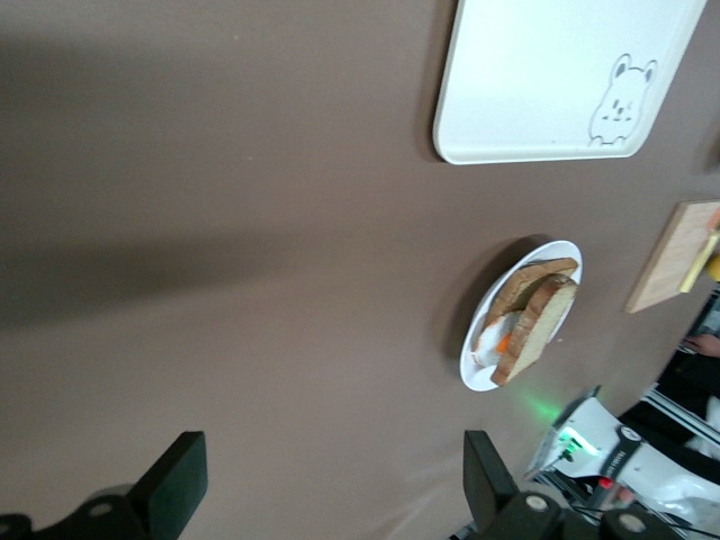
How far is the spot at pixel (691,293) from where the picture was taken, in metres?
1.196
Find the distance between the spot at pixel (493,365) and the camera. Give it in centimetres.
57.0
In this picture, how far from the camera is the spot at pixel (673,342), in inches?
54.4
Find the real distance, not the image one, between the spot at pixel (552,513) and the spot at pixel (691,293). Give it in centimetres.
139.6
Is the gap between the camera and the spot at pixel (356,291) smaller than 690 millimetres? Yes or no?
Yes
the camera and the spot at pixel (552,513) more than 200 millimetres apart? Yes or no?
No
